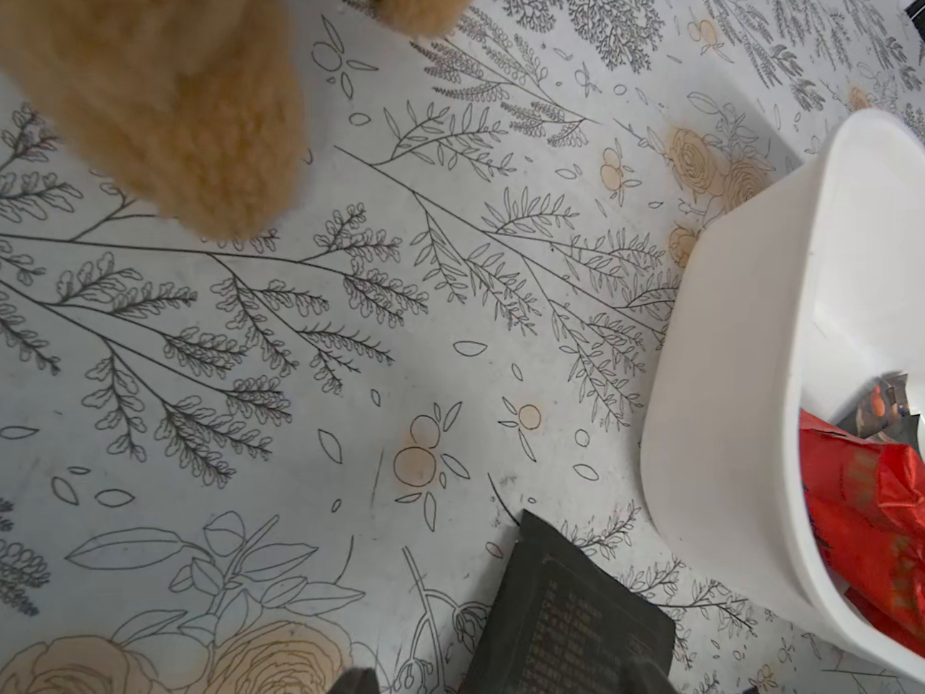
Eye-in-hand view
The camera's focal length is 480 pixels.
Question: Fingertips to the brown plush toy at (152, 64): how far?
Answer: 11.6 centimeters

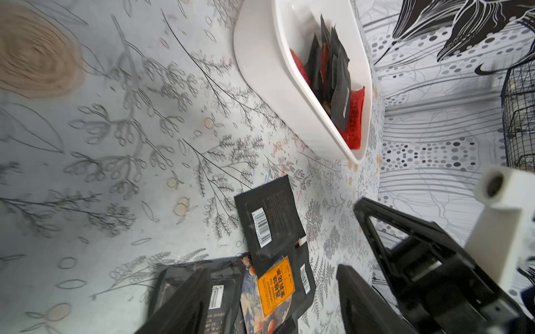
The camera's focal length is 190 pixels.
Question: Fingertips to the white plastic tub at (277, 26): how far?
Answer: 14.5 centimeters

